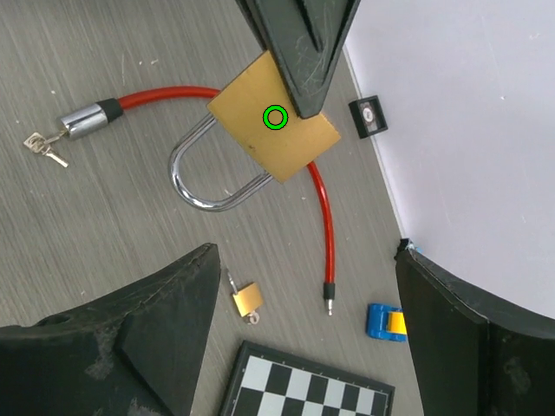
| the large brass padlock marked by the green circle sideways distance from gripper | 2.0 cm left. |
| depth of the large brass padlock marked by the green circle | 21.5 cm. |
